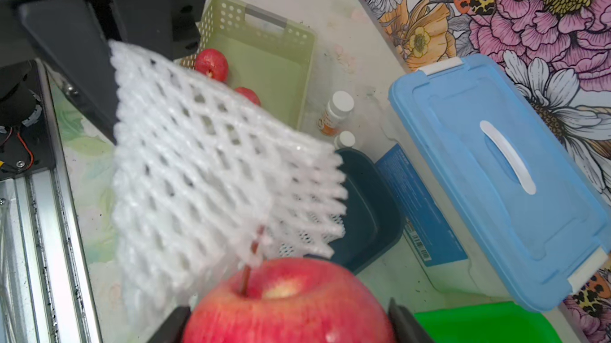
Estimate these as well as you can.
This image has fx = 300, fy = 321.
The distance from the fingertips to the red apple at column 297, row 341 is 2.6 cm.
